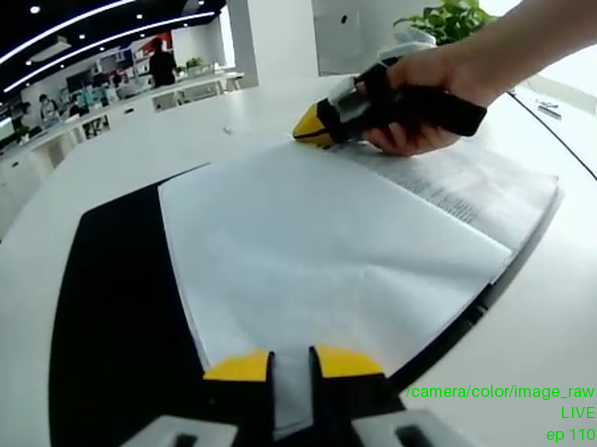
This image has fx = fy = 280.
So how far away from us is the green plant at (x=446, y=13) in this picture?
0.57 metres
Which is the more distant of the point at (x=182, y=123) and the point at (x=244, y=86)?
the point at (x=244, y=86)
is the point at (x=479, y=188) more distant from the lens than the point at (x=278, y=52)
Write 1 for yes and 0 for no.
0
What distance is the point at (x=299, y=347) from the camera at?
0.12 metres
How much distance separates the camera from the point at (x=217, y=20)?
5.13 metres
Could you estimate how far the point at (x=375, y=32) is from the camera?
2.48 metres
